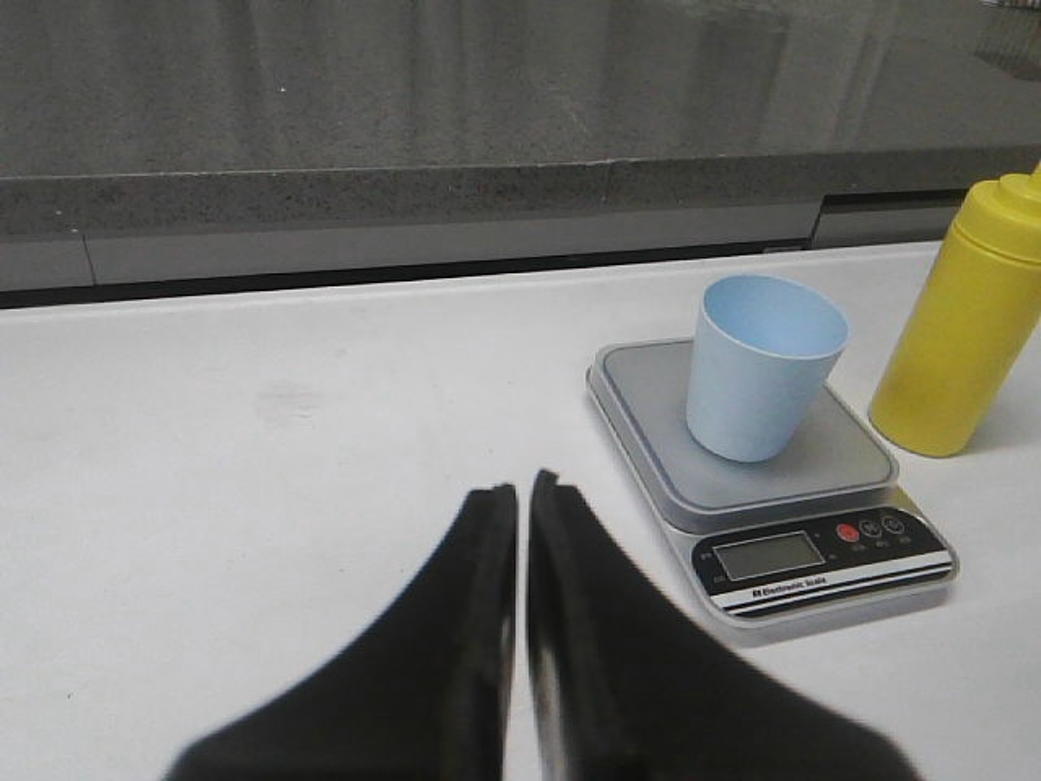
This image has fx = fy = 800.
Hey, how wide's the cup? Approximately 2.5 inches.
Estimate how far from the lens the scale is. Approximately 16.7 inches.
Estimate how far from the lens the bottle is. Approximately 18.1 inches.
How long do you think the cup is? Approximately 4.0 inches.
